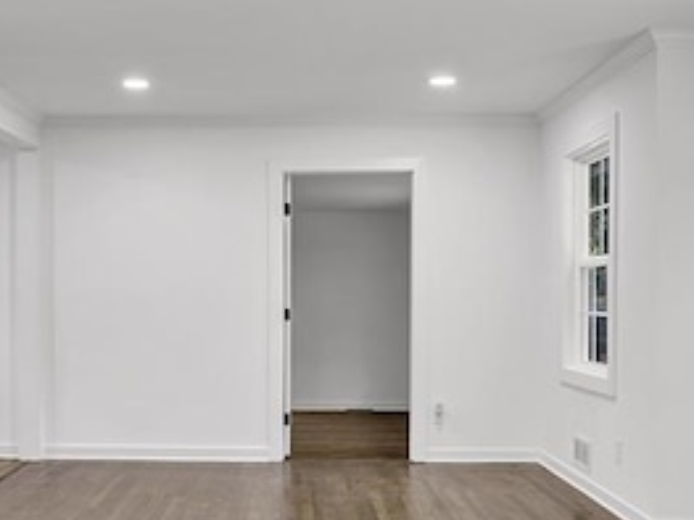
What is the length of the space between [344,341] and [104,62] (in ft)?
19.2

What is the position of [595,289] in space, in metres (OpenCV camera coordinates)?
(1.58, 0.20, 6.13)

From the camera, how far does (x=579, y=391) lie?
588 cm

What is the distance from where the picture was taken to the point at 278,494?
18.2 feet

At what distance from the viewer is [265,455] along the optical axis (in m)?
6.64

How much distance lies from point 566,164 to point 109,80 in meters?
2.99

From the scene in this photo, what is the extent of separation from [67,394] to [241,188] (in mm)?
1963

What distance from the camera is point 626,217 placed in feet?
16.9

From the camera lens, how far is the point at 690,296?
4.69m

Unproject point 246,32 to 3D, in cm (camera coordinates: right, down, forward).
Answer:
(-50, -111, 463)

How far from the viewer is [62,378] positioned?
658 cm

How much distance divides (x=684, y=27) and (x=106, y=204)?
3.95 meters

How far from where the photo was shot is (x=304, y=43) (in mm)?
4827

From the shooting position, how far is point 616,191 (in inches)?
209

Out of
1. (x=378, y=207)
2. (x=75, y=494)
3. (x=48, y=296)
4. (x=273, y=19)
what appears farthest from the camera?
(x=378, y=207)

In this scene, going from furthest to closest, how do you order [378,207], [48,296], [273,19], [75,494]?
[378,207]
[48,296]
[75,494]
[273,19]

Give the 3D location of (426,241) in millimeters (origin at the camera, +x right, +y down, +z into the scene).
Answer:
(552, -123, 6749)

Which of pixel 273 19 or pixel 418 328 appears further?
pixel 418 328

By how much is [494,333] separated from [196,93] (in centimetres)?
271

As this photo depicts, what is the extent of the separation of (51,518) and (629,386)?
317cm

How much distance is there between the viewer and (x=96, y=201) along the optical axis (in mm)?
6651

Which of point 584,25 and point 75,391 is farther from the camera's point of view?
point 75,391
